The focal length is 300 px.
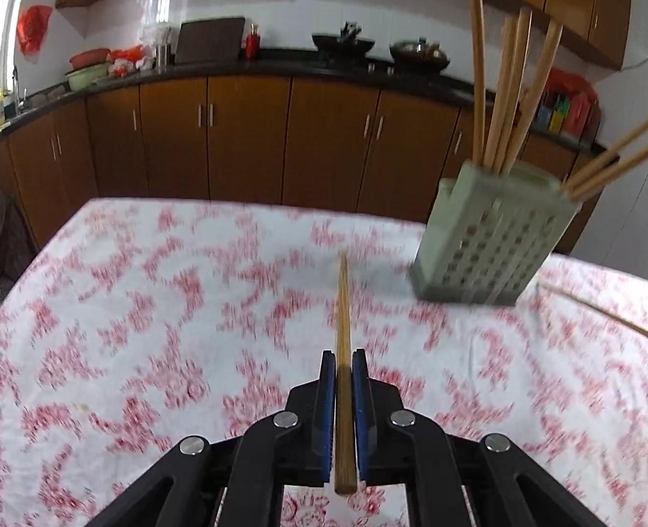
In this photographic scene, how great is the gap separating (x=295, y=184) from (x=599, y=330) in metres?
1.334

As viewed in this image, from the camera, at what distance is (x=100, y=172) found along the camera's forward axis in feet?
4.335

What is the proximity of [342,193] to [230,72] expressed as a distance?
785mm

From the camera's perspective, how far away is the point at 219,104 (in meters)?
1.157

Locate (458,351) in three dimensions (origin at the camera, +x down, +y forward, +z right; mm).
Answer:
(75, 237, 116)

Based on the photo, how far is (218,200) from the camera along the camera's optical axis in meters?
1.465

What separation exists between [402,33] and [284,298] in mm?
1808

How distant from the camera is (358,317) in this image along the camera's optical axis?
25.8 cm

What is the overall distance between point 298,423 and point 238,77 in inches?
53.69

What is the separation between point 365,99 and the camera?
3.787ft

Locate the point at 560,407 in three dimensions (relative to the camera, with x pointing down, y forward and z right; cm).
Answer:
(12.8, 19.0, 21.4)

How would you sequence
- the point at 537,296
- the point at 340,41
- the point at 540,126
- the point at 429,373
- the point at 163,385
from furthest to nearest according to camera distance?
the point at 540,126 → the point at 340,41 → the point at 537,296 → the point at 429,373 → the point at 163,385

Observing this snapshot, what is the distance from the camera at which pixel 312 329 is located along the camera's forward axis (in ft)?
0.791

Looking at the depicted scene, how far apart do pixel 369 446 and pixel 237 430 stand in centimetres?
13.8

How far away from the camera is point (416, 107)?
1.160 metres

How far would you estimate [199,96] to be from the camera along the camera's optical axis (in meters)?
1.127

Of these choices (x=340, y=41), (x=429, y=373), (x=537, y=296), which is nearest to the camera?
(x=429, y=373)

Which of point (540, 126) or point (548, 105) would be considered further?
point (548, 105)

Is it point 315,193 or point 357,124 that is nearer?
point 357,124

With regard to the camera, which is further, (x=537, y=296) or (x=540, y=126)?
(x=540, y=126)

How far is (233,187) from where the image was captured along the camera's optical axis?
142.4 cm

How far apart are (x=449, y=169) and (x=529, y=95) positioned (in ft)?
4.423

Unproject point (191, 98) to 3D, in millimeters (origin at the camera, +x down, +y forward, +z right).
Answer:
(-744, 1128, -603)
